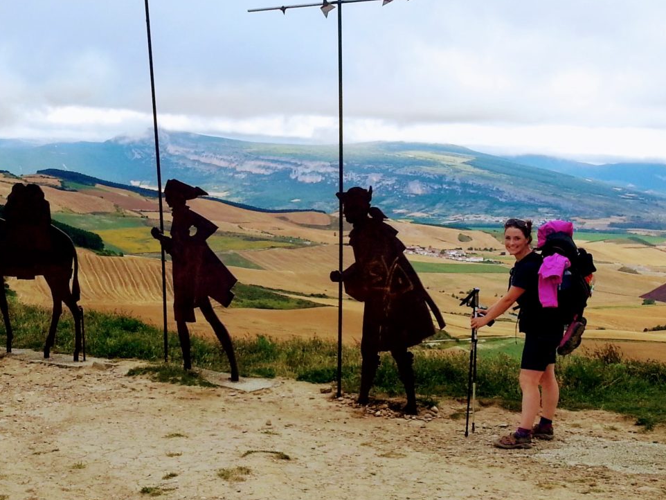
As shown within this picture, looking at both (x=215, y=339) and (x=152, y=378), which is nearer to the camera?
(x=152, y=378)

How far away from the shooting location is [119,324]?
1387 centimetres

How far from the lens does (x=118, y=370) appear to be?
10.6 meters

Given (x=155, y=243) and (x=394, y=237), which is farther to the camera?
(x=155, y=243)

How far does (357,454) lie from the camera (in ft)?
24.2

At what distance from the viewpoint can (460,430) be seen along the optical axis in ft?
28.0

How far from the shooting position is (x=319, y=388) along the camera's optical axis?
33.1 ft

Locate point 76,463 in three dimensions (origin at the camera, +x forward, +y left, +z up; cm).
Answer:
(679, 211, -176)

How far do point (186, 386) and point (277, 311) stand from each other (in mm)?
9598

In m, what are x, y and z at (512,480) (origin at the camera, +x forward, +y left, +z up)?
(6.80, -1.39, -1.81)

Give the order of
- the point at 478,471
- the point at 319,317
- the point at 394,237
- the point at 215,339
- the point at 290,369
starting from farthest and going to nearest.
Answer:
1. the point at 319,317
2. the point at 215,339
3. the point at 290,369
4. the point at 394,237
5. the point at 478,471

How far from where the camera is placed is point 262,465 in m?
6.86

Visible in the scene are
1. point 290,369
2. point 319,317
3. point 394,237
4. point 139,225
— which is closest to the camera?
point 394,237

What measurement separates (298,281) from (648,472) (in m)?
27.1

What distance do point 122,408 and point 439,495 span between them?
380cm

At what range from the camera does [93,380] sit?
32.6 feet

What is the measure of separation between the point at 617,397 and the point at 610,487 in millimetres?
3229

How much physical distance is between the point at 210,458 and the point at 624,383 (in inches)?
215

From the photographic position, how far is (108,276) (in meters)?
30.1

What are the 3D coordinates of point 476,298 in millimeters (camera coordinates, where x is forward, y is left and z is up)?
(8405, -1367, -471)

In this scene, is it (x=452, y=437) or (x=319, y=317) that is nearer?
(x=452, y=437)

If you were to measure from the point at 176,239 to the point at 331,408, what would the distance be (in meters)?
2.85

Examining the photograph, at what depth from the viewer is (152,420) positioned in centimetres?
824
